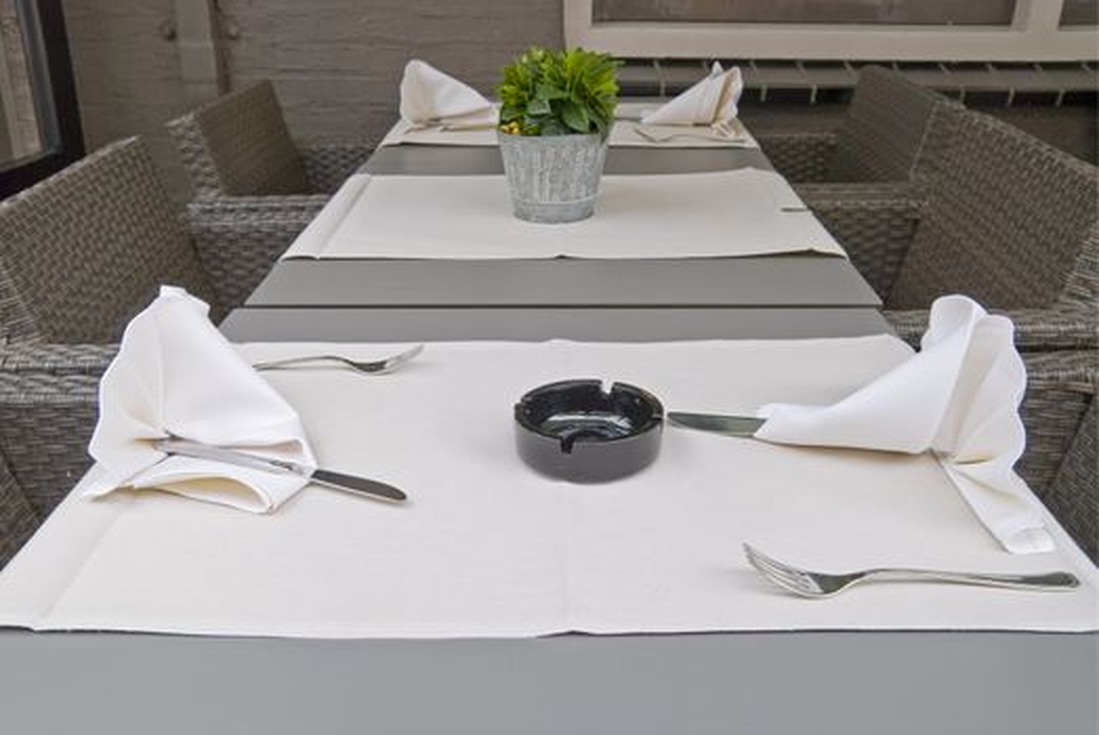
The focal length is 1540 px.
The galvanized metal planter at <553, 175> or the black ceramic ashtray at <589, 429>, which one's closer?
black ceramic ashtray
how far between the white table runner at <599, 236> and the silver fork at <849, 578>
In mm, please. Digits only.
779
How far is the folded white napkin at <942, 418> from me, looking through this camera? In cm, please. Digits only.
113.8
